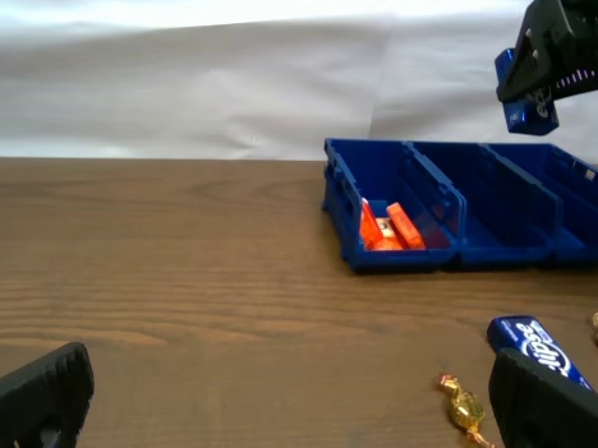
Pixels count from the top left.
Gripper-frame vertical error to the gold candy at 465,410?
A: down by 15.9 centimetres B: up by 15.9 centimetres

A

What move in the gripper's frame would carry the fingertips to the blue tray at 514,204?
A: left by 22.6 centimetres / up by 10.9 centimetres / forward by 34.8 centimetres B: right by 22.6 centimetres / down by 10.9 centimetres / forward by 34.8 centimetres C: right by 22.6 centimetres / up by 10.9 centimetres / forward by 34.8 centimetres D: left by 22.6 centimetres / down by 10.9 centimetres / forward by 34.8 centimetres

B

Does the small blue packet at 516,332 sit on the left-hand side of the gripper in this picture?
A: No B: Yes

A

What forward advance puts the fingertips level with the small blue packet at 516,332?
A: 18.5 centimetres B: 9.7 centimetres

A

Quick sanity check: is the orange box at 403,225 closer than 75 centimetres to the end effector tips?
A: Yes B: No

A

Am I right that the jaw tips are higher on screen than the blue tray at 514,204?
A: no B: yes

A

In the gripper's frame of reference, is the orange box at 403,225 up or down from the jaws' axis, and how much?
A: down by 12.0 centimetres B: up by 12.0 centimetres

A

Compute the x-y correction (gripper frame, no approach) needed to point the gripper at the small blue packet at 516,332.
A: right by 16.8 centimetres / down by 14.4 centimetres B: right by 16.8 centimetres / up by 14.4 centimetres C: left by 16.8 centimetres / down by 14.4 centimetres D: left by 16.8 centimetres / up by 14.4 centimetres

A

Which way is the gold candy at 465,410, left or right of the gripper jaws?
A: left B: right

B

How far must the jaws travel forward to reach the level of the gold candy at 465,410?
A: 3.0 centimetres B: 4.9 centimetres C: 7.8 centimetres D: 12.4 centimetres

D

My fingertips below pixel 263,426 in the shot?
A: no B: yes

A

